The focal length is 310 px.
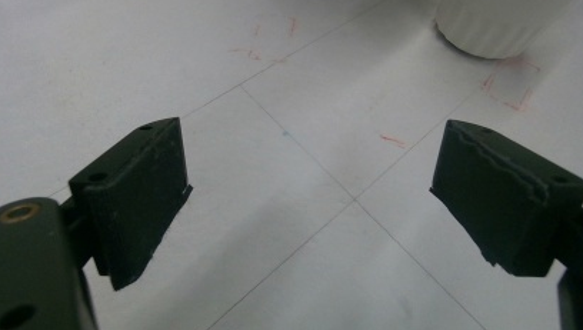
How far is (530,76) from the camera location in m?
0.194

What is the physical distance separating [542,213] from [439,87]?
140mm

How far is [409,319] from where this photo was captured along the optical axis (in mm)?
125

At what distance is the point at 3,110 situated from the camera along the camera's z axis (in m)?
0.161

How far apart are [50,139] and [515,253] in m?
0.195

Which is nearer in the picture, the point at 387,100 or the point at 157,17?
the point at 387,100

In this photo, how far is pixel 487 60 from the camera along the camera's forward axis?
0.656 feet

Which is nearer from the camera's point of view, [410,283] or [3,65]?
[410,283]

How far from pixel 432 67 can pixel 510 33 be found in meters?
0.043

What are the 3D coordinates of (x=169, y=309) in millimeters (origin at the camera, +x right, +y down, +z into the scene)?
(-48, 57, 121)

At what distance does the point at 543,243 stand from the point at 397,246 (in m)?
0.074

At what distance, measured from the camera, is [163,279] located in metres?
0.126

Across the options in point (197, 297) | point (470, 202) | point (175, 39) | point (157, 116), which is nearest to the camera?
point (470, 202)

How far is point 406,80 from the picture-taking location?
0.618 ft

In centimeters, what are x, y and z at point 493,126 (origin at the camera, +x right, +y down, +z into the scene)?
(11.4, -2.2, 17.4)

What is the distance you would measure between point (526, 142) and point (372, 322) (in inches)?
5.17

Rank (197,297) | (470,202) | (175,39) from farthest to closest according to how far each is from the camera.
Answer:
(175,39) > (197,297) > (470,202)

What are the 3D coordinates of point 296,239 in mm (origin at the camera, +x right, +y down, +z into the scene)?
(2, 33, 138)

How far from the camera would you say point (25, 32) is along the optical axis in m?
0.190

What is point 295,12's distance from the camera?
8.35 inches

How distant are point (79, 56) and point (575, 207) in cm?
23.1

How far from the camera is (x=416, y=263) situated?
13.6 centimetres

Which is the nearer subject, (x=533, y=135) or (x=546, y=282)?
(x=546, y=282)
